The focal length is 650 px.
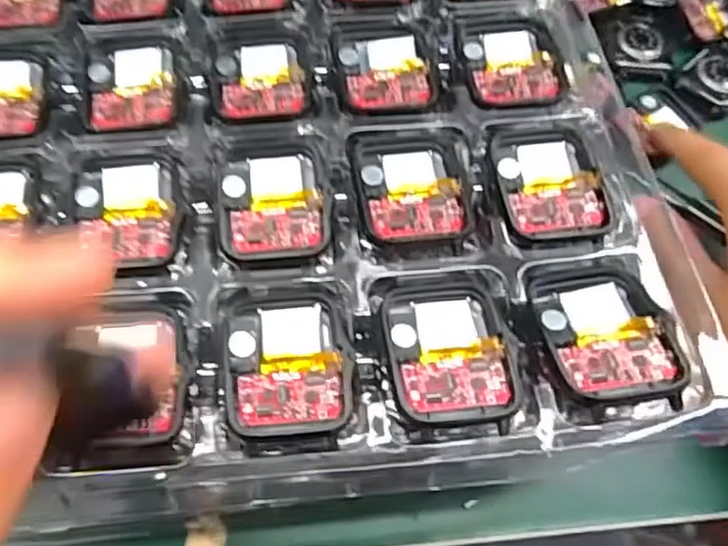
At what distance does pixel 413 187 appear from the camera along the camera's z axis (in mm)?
226

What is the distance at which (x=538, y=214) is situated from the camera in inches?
9.08

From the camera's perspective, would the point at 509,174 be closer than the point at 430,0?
Yes

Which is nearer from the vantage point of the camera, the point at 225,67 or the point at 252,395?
the point at 252,395

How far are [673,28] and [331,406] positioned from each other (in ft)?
1.057

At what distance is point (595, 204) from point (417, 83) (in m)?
0.076

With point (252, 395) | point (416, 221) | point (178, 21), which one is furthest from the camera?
point (178, 21)

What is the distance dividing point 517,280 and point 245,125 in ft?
0.350

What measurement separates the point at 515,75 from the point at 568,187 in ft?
0.165

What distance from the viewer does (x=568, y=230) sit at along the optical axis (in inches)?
9.15

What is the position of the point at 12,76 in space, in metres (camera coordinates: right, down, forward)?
(-0.135, -0.075, 0.225)

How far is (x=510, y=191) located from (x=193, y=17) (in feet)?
0.463

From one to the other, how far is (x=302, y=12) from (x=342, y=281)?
0.390ft

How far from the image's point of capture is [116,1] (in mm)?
246

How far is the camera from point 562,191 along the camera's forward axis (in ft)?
0.770

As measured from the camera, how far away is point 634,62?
0.380m

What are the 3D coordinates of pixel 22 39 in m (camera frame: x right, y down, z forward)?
(-0.133, -0.091, 0.228)

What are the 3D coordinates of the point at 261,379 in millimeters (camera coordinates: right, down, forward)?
(-32, 31, 196)

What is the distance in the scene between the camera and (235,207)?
21.4cm

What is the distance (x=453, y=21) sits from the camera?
0.259 m

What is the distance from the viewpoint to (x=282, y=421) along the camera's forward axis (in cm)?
19.1

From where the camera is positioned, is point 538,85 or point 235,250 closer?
point 235,250

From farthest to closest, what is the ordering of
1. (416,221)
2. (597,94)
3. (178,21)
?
(597,94)
(178,21)
(416,221)
